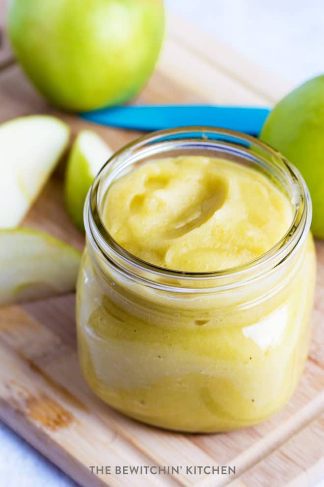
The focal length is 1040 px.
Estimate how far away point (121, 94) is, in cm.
53.7
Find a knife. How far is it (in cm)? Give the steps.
Position in the image: (181, 116)
Endpoints: (81, 115), (265, 118)
Size in the image = √((265 − 81)² + (118 − 115)²) = 184 px
Actual size ≈ 9.3 cm
Distance = focal length × actual size / size in the image = 1040 × 9.3 / 184 = 52.6 cm
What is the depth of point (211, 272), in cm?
35.0
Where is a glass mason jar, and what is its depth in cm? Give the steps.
Position in the image: (197, 314)
Endpoints: (179, 430), (219, 130)
Size in the image = √((219 − 179)² + (430 − 130)²) = 303 px
Actual size ≈ 10.9 cm
Distance = focal length × actual size / size in the image = 1040 × 10.9 / 303 = 37.4 cm
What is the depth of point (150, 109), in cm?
53.3
